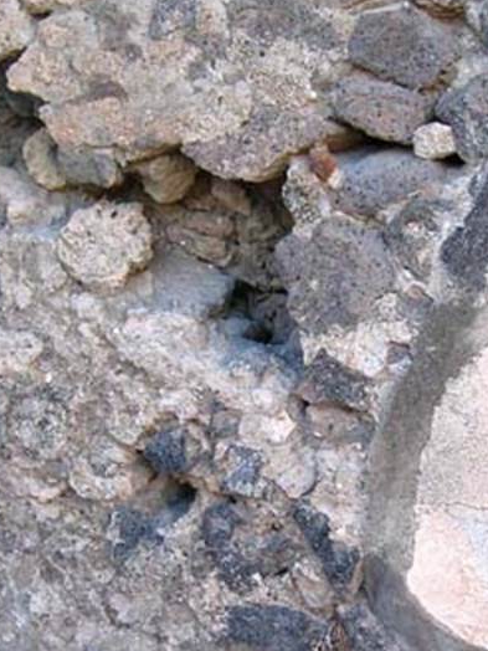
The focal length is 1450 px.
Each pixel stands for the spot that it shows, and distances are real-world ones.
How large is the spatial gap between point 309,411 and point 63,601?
2.28 ft

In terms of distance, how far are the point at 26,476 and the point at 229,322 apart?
1.71 feet

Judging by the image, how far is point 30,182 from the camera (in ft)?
9.25

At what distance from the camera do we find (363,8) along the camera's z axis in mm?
2388

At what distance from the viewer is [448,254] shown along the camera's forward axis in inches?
93.3

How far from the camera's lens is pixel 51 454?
2.81 meters

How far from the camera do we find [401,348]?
245 cm

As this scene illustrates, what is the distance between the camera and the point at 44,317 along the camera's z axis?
277 centimetres

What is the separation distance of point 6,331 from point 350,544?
79cm

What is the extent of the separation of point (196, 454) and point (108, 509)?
0.24 meters

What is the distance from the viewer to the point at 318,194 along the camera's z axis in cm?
248

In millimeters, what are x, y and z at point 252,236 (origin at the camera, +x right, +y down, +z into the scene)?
(17, -165, 2724)

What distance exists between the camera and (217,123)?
99.3 inches

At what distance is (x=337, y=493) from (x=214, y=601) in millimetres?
354

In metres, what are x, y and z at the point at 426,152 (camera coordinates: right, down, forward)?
(0.30, -0.28, 2.36)

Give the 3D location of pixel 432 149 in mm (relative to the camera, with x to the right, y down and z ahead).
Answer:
(305, -283, 2354)

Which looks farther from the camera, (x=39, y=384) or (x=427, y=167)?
(x=39, y=384)

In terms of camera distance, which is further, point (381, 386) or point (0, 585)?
point (0, 585)

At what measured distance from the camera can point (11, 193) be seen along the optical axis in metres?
2.80

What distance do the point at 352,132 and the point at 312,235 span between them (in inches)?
7.3
